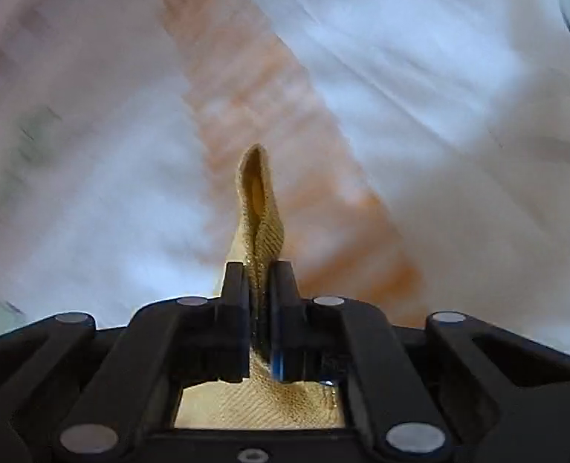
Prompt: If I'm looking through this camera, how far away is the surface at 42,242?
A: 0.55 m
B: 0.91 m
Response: A: 0.55 m

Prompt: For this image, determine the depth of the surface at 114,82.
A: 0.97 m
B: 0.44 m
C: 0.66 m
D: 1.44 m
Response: C: 0.66 m

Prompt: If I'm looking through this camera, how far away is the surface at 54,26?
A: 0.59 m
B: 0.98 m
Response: B: 0.98 m

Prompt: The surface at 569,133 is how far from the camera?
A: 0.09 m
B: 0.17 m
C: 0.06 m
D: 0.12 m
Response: B: 0.17 m

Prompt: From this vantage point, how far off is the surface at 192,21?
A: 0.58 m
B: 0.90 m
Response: A: 0.58 m

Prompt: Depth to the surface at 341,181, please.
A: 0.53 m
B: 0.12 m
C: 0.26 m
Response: C: 0.26 m

